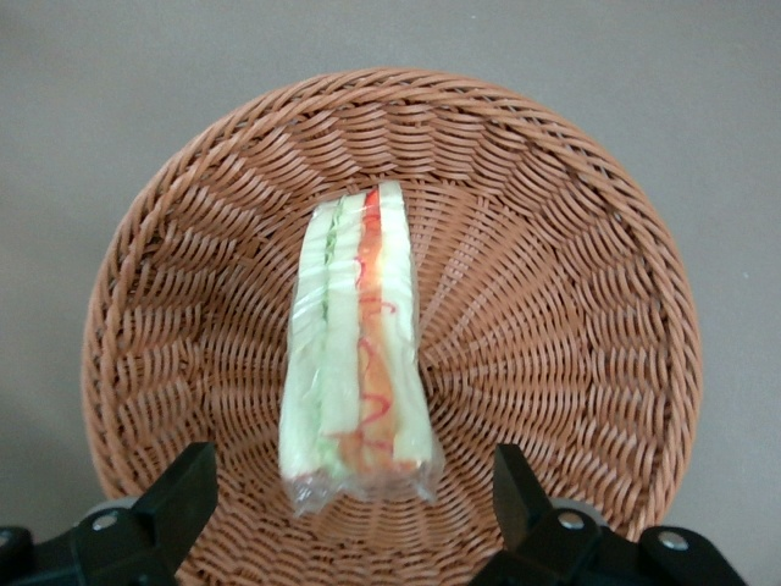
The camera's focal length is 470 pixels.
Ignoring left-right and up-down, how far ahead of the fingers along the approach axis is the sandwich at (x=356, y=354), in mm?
9 millimeters.
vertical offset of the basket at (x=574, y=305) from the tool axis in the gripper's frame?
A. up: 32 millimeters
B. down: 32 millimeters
A.
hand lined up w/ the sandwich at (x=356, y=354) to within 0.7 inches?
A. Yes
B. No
B.
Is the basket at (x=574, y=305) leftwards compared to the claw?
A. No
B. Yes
A.
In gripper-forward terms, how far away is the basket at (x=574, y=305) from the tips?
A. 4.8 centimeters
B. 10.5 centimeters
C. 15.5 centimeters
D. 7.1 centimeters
B.
